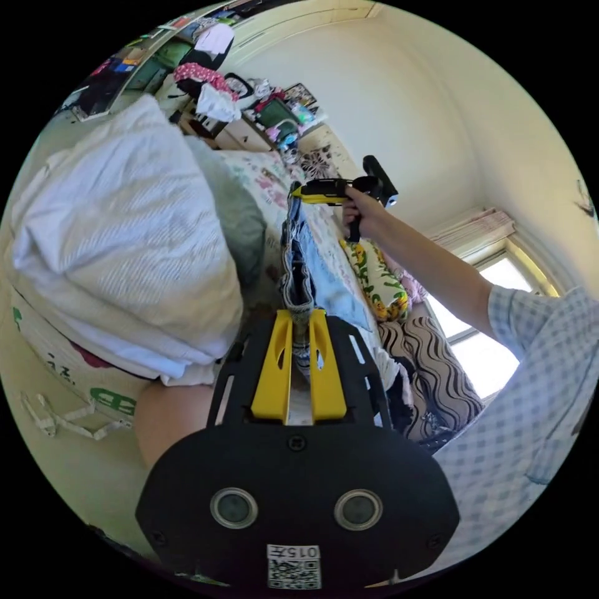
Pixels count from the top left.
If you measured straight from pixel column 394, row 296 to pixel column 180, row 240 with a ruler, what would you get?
149.7 cm.
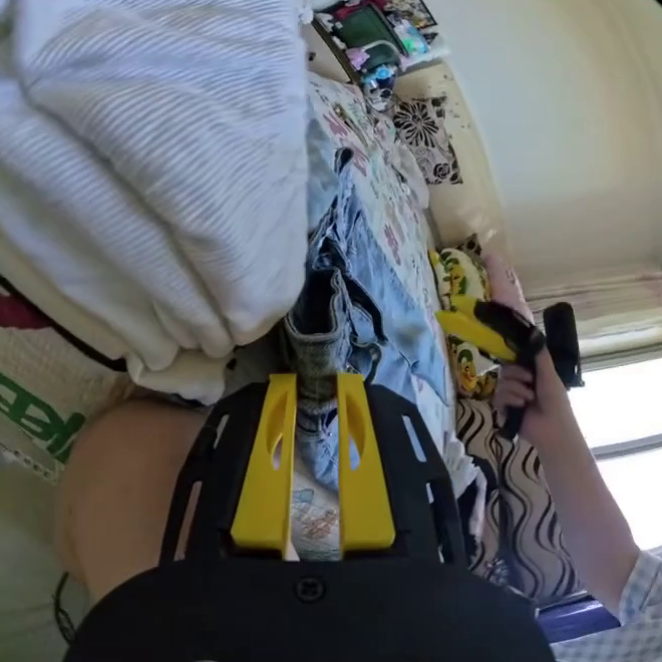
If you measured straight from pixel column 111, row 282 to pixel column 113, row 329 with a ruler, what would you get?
2.6 cm.
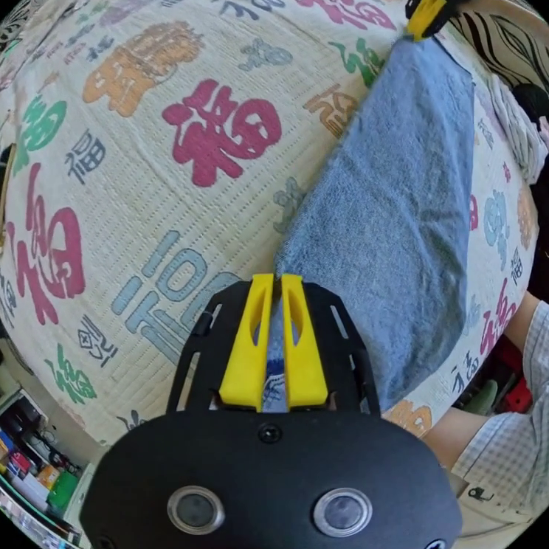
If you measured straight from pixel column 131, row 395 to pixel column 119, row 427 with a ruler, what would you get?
10.8 cm.
